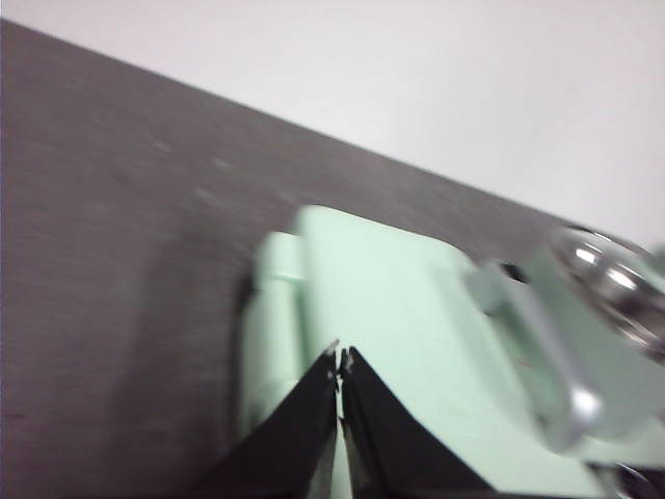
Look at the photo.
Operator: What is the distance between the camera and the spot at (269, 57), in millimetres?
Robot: 653 millimetres
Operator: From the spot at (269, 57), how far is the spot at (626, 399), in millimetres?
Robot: 574 millimetres
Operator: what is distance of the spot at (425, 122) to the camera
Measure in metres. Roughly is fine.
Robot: 0.76 metres
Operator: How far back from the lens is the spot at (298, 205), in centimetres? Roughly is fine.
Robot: 54 centimetres
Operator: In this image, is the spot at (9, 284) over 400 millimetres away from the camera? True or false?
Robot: False
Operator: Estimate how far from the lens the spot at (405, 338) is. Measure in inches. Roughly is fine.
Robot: 12 inches
